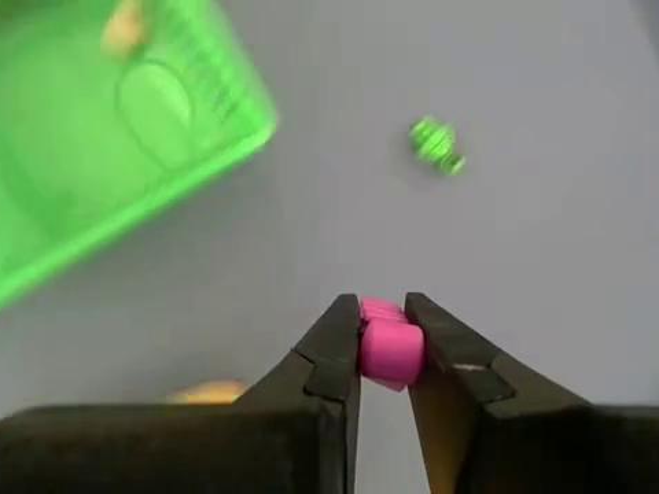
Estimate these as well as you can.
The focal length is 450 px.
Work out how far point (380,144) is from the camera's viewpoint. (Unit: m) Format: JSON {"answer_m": 0.246}
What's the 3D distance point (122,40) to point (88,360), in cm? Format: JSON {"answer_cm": 15.4}
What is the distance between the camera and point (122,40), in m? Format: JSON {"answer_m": 0.201}
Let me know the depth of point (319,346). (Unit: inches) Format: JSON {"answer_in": 3.0}
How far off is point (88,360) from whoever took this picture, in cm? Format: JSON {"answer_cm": 22.5}
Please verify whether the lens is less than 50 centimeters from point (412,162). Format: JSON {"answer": true}
